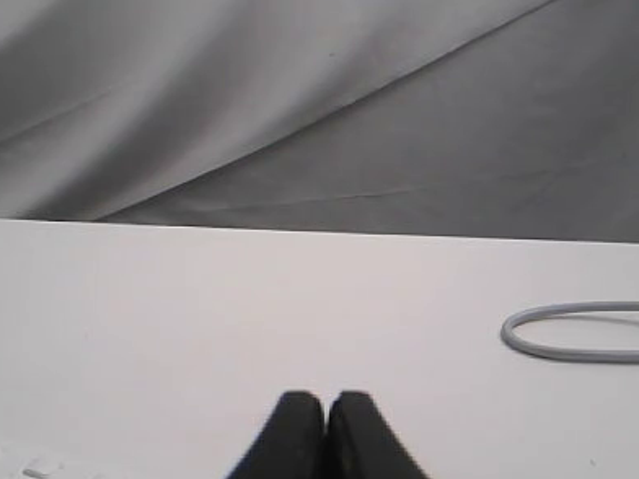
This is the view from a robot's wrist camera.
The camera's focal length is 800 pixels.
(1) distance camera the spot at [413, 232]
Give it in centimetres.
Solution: 129.4
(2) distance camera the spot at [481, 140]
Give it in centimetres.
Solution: 121.9
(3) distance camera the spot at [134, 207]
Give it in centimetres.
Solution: 138.9
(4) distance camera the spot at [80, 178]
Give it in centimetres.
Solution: 139.2
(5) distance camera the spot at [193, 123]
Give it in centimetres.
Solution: 130.9
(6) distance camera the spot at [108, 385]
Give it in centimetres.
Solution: 53.4
